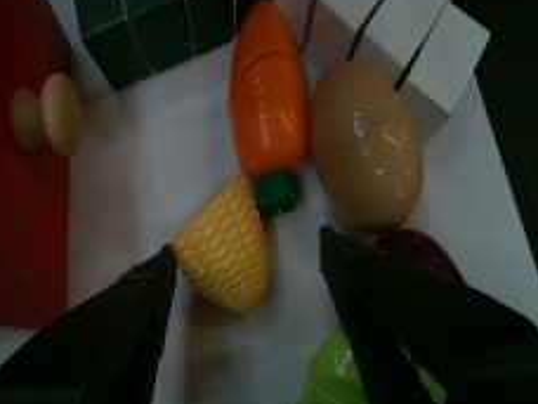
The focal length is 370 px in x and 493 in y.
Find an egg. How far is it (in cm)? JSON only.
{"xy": [371, 147], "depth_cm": 13.5}
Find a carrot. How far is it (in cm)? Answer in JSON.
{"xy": [267, 93], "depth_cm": 14.6}
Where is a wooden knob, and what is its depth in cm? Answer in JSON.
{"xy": [43, 116], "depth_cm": 12.5}
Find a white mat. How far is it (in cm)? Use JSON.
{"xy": [114, 223], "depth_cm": 17.3}
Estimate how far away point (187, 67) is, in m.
0.189
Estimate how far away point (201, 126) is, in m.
0.182
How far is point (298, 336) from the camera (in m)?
0.161
